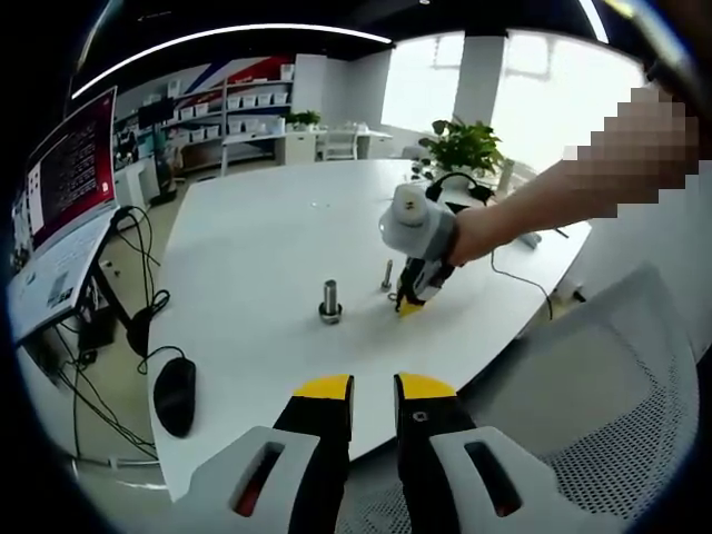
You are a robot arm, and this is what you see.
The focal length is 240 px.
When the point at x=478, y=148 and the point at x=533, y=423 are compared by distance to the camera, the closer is the point at x=533, y=423.
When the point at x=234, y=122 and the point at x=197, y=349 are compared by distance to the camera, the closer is the point at x=197, y=349.
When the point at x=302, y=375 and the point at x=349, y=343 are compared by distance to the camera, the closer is the point at x=302, y=375.
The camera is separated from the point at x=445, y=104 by 292.2 centimetres.
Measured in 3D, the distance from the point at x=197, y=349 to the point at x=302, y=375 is 16.9 centimetres.
